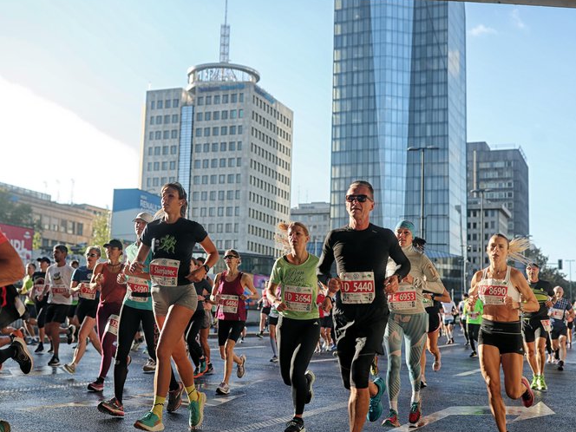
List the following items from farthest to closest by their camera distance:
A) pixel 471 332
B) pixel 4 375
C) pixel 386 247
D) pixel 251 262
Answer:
1. pixel 251 262
2. pixel 471 332
3. pixel 4 375
4. pixel 386 247

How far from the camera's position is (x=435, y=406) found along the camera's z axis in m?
9.07

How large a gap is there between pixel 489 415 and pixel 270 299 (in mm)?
2972

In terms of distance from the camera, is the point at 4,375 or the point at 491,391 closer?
the point at 491,391

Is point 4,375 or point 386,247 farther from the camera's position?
point 4,375

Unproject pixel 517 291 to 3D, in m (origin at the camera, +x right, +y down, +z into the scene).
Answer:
(2.11, 0.70, 6.91)

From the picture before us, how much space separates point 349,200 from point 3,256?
10.2 ft

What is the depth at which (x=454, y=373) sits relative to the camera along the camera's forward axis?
14.0 meters

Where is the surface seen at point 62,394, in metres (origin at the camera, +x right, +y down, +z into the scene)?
(-2.71, 2.14, 8.93)

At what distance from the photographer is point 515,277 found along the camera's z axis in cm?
703

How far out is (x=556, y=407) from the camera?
9.56m

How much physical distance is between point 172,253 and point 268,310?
521 inches

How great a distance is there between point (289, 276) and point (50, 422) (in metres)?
2.61

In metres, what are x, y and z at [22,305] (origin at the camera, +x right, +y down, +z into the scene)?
(-1.51, 0.51, 4.25)

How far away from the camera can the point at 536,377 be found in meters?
11.9

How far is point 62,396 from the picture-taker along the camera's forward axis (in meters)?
8.77

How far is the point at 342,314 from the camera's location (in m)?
6.03

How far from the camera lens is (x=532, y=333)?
40.6 ft

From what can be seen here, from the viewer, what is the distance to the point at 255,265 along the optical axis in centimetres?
5092

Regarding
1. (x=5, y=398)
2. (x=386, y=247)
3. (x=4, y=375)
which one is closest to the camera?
(x=386, y=247)

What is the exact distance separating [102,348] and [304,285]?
3467mm

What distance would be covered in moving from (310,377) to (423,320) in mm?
1757

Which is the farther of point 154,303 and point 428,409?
point 428,409
